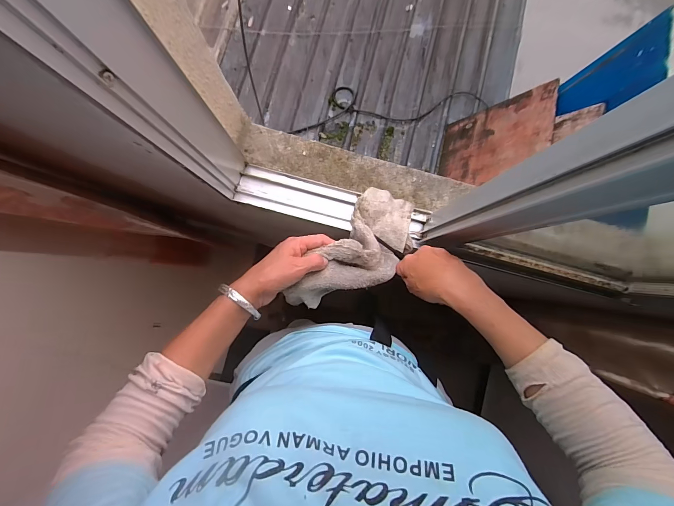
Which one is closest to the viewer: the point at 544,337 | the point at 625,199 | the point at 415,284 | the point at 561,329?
the point at 625,199

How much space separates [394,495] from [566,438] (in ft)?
0.666

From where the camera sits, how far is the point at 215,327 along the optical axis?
0.373 meters

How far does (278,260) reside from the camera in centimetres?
40.6

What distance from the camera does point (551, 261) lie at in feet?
1.681

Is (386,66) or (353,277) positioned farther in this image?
(386,66)

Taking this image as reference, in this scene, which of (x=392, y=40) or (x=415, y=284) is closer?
(x=415, y=284)

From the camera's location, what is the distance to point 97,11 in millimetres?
221

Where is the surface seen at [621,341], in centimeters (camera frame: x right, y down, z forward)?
(59.1, 18.3, 65.6)

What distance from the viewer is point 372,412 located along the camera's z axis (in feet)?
0.751

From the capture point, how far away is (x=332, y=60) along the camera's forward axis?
2358 millimetres

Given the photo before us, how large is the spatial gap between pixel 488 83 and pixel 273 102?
1.525 metres

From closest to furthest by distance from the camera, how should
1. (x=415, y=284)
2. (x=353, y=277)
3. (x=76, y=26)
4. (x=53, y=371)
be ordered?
(x=76, y=26)
(x=415, y=284)
(x=353, y=277)
(x=53, y=371)

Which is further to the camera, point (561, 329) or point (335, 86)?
point (335, 86)

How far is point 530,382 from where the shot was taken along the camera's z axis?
0.992 ft

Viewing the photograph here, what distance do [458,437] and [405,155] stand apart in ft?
7.454

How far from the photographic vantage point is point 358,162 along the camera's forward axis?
59.5cm

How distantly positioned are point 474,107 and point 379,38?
2.798 feet

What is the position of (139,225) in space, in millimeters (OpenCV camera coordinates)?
(-439, -62, 759)

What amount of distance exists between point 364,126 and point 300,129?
442 millimetres

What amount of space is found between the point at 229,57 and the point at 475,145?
1823 millimetres

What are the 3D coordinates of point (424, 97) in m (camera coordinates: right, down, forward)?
(0.631, -1.104, 2.320)

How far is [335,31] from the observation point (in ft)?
7.841
